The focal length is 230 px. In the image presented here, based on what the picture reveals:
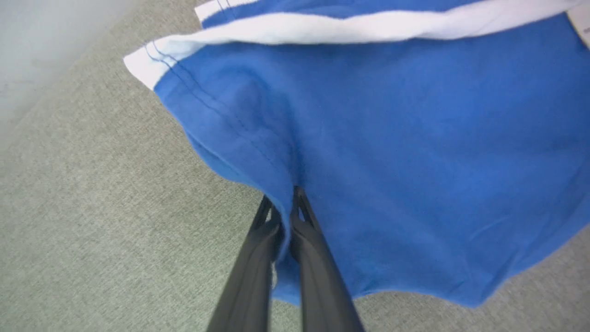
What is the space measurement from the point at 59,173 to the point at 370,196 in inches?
7.75

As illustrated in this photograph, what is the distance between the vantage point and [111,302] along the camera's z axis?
0.131 m

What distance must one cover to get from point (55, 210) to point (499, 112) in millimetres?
270

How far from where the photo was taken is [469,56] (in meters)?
0.112

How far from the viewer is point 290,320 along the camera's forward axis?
119 millimetres

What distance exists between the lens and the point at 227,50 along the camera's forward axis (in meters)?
0.114

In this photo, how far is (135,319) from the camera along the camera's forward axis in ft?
0.422

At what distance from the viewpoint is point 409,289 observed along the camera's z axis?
0.345 ft

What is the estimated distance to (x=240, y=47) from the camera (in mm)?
113

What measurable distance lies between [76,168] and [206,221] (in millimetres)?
98

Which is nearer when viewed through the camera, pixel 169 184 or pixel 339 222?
pixel 339 222

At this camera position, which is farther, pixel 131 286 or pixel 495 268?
pixel 131 286

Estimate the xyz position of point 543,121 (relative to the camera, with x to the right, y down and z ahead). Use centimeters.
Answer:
(12.4, -1.9, 10.6)

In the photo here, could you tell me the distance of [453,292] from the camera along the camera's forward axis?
0.103 meters

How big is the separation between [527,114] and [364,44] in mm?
89

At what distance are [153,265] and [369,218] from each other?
0.125 metres

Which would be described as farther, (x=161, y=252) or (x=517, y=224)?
(x=161, y=252)

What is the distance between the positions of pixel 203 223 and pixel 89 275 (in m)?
0.084

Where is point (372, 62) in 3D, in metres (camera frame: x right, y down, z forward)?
(0.040, -0.051, 0.116)

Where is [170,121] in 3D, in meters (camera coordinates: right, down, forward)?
(-0.075, -0.023, 0.136)

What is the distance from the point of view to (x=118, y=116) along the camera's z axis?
0.141 metres
